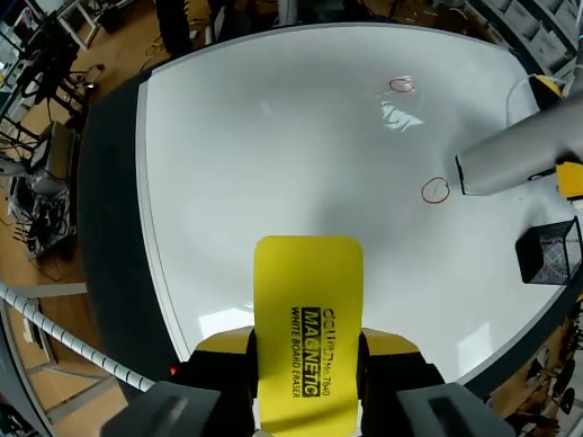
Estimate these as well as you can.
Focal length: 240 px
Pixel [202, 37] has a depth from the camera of 44.9 inches.
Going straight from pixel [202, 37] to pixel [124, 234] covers 61.0 inches.
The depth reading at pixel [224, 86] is 10.7 inches.
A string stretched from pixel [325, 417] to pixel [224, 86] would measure 13.6 inches.
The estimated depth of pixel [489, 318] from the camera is 8.5 inches.
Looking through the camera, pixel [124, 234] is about 9.6 inches away.
